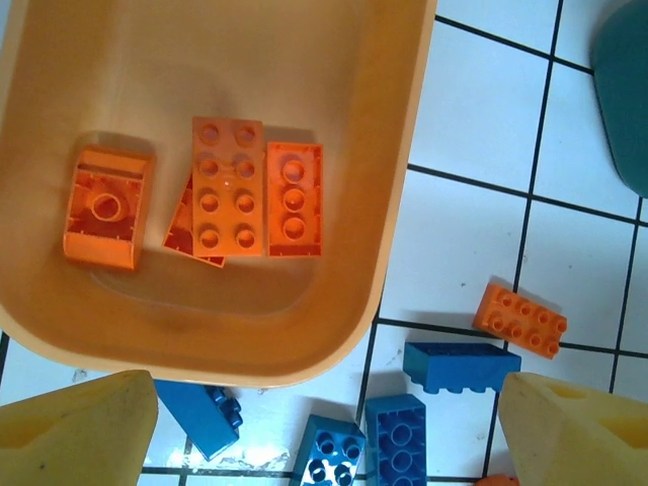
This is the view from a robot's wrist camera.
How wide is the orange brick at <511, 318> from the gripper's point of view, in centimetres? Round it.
3 centimetres
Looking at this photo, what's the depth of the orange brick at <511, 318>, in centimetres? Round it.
27 centimetres
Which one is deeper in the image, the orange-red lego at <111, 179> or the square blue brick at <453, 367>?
The square blue brick
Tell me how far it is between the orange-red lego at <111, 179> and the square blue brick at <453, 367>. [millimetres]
209 millimetres
